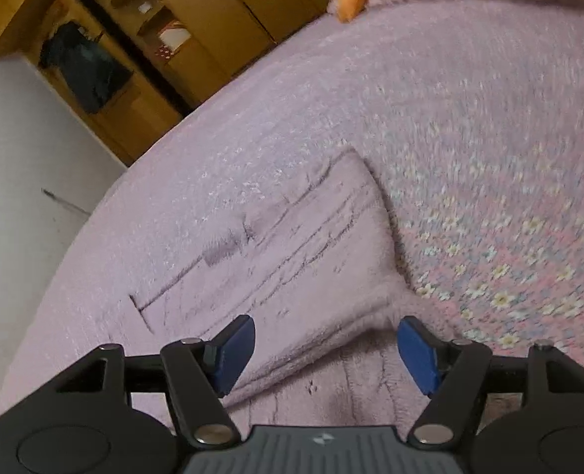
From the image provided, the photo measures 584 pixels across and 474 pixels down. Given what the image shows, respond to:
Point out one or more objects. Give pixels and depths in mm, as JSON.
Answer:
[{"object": "bed", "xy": [549, 174], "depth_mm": 187}]

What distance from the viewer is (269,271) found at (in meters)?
0.297

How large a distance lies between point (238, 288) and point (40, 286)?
2367 mm

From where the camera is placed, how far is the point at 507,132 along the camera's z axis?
0.234 metres

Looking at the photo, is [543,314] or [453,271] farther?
[453,271]

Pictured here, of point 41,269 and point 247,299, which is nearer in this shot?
point 247,299

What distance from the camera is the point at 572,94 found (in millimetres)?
211

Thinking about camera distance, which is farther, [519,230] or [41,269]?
[41,269]

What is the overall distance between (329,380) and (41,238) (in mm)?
2725

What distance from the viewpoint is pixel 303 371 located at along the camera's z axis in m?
0.210

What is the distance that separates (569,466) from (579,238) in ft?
0.515

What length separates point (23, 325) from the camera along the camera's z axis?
175.8cm

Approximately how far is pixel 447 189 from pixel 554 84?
14.2 centimetres

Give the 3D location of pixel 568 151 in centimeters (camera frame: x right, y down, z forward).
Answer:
(17.5, -5.7, 18.6)

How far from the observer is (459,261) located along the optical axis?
19.4cm

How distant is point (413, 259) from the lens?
21.8 centimetres

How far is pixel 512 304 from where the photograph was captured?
0.508ft

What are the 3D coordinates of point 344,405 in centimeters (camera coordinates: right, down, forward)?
(2.6, 8.6, 17.6)
